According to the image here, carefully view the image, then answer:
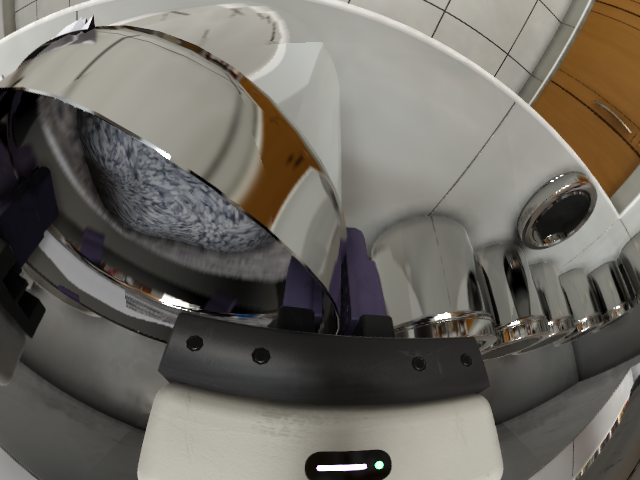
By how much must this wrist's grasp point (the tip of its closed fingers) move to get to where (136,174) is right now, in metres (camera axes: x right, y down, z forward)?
(-0.122, -0.049, -0.002)

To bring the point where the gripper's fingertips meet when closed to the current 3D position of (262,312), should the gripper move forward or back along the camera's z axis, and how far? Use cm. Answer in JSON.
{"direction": "forward", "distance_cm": 4.9}

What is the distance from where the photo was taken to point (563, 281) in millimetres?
549

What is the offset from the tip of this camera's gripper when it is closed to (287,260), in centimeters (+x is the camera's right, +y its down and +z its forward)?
(-2.9, 0.9, 6.4)

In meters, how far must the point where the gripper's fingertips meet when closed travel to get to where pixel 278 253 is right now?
0.09

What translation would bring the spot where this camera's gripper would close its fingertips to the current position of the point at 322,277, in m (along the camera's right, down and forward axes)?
(-0.003, 0.002, -0.073)

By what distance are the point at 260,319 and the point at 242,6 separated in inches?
8.36

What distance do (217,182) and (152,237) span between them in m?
0.22

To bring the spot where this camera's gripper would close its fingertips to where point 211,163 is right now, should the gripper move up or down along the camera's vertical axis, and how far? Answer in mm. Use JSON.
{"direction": "up", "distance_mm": 19}

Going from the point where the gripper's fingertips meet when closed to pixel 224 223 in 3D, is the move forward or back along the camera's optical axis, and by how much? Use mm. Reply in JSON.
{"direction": "forward", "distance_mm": 42}

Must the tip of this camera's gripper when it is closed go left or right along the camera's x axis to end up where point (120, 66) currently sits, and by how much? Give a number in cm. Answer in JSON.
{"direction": "left", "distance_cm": 4.1}

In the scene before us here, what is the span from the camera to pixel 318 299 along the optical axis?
0.274 feet

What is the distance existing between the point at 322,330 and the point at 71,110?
0.21 meters

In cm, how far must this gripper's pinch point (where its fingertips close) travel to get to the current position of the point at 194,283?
14.1

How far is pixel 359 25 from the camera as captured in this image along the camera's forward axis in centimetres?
18.9

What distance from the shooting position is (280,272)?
19.3 cm

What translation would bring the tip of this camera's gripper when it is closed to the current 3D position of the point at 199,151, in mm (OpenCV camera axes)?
(-22, -21, -96)

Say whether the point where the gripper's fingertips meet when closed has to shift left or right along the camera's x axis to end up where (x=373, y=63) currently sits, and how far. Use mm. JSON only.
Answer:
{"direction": "right", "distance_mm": 55}

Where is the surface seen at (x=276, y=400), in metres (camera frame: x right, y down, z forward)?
(-0.010, 0.039, 0.051)

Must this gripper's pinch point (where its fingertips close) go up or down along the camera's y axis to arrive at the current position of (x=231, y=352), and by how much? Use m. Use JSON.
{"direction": "down", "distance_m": 0.021}
